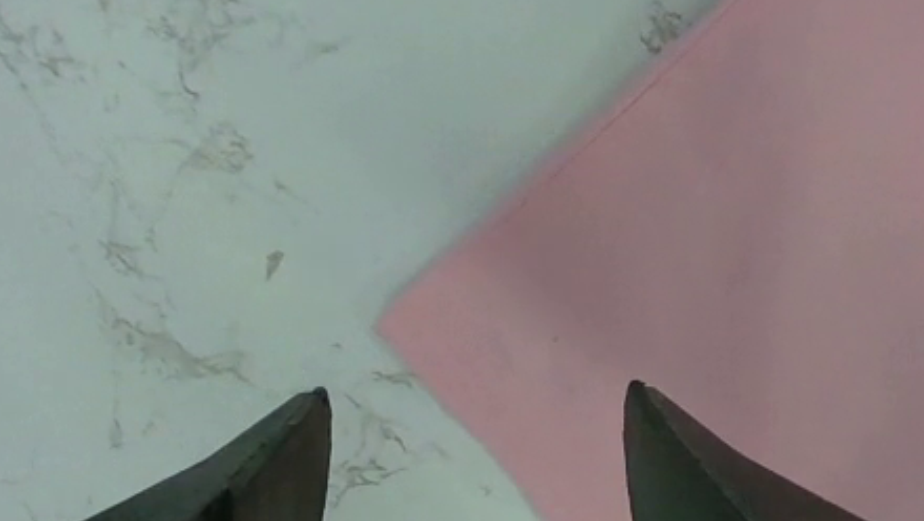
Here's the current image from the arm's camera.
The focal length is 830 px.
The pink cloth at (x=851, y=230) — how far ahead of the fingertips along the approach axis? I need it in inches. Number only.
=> 2.8
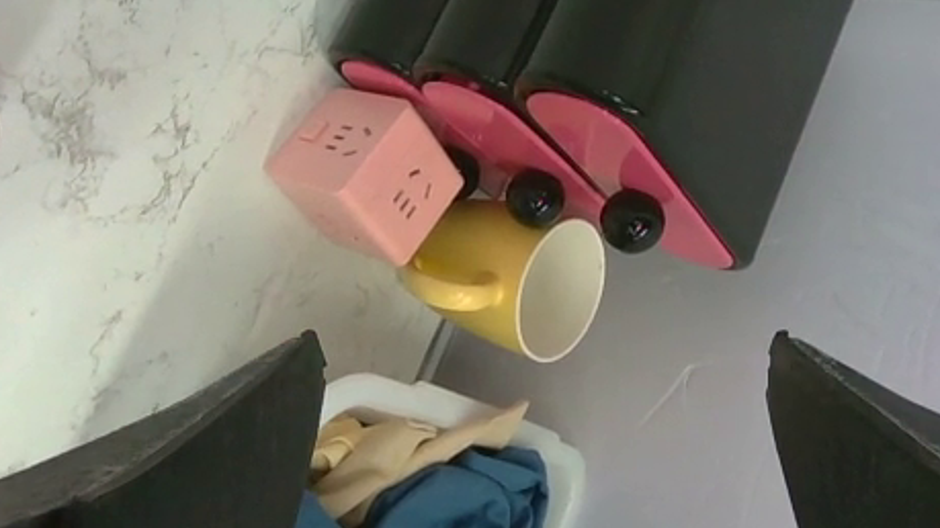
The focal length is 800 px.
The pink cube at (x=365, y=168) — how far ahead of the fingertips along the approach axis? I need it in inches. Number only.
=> 7.1
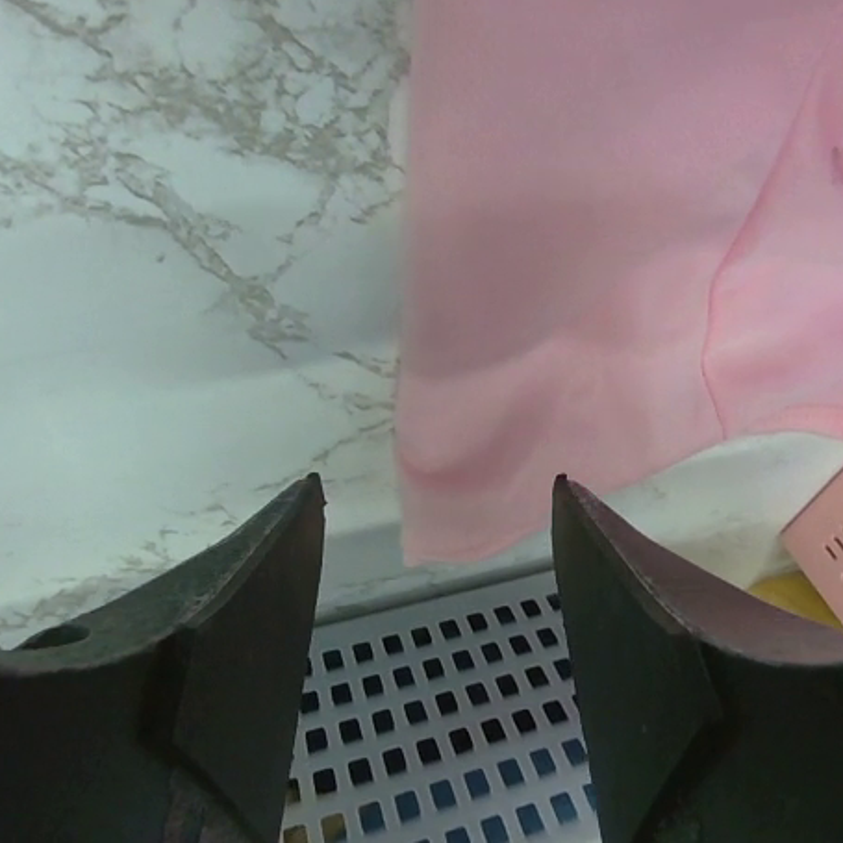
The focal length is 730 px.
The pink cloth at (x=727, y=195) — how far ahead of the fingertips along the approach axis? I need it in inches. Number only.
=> 3.0
